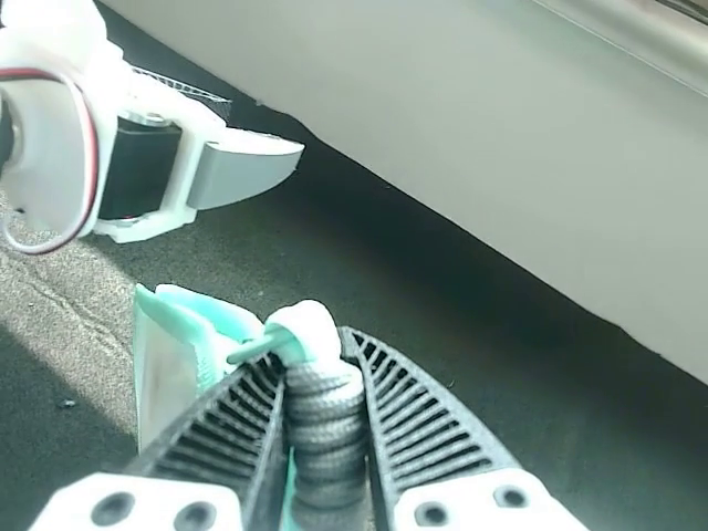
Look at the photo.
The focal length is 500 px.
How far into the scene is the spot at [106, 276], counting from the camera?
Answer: Around 41.7 centimeters
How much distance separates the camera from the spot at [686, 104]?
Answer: Around 33.3 centimeters
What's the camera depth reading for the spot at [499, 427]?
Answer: Around 42.0 centimeters
